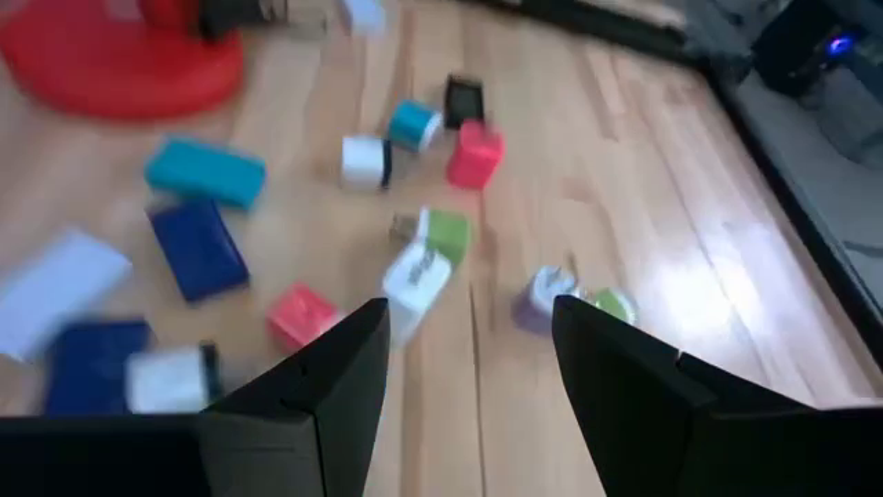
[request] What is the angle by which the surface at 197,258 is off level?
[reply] 1 degree
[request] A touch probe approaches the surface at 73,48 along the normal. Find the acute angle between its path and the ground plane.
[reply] 87 degrees
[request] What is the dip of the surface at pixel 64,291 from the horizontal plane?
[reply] 3 degrees
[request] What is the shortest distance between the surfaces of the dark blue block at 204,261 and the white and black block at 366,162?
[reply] 8.2cm
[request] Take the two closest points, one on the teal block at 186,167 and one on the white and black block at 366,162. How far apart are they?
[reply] 4.7cm
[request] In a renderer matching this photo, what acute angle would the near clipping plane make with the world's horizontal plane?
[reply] 39 degrees
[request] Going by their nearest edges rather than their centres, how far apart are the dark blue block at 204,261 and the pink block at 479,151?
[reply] 16.4cm
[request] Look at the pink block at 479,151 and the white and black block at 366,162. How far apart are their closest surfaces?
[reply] 5.0cm
